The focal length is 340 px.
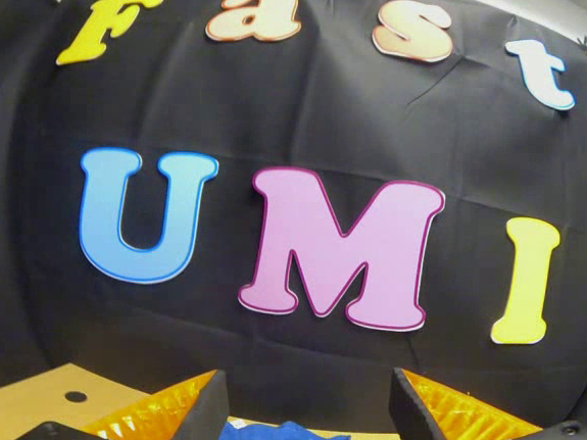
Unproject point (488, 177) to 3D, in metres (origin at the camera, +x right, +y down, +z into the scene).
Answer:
(0.447, -0.117, 0.654)

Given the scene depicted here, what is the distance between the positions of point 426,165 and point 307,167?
0.260m

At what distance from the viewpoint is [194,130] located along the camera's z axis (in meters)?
0.708

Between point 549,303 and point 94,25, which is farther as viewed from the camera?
point 94,25

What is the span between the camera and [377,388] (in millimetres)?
586

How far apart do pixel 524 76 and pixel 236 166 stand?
2.877 ft

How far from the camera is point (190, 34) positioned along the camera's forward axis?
752 millimetres

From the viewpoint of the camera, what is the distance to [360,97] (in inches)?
27.65

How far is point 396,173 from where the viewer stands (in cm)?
66.8

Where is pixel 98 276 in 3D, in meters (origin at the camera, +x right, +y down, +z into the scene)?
(-0.461, 0.144, 0.664)

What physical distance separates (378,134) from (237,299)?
1.651 feet

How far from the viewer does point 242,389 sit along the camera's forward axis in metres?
0.611

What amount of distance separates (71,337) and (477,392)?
100.3 cm

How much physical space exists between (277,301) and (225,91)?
1.839 ft

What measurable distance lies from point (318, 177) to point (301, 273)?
0.743 ft

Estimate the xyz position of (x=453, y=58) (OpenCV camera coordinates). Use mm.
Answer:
(433, -508, 719)

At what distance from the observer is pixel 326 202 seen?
66.1 centimetres

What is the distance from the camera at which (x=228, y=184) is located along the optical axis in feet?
2.251

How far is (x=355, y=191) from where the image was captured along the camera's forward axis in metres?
0.668
